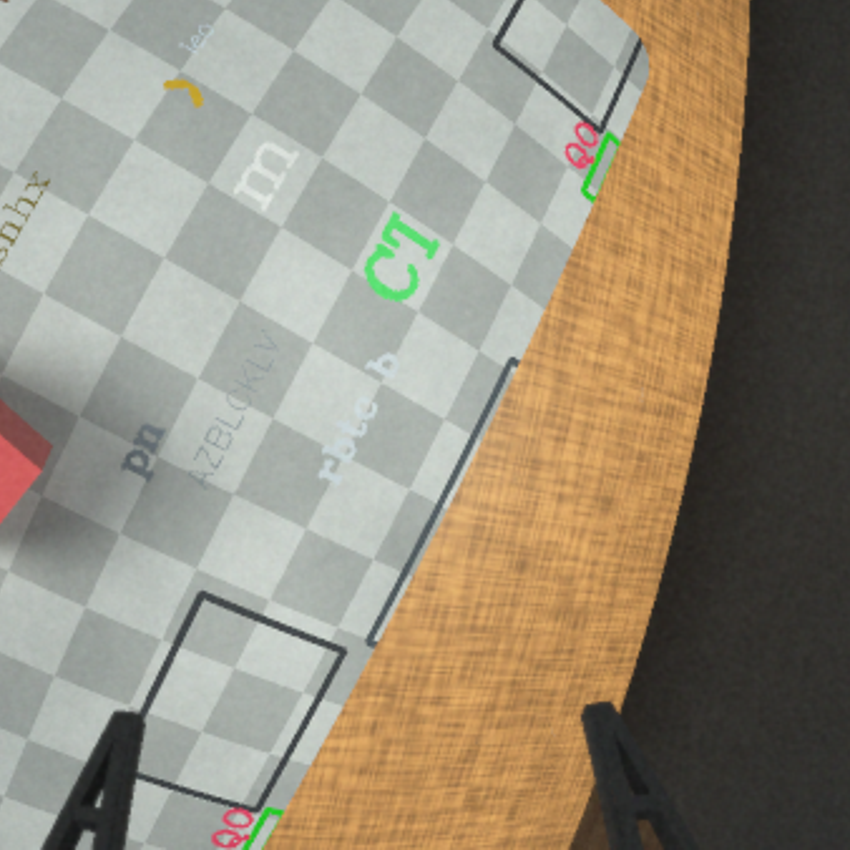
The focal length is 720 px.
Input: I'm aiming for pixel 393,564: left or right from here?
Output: Right.
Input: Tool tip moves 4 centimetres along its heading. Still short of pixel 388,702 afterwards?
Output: Yes.
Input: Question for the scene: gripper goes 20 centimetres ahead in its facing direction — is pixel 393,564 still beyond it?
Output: No.
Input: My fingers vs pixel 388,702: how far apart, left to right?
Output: Right: 1.0 centimetres.
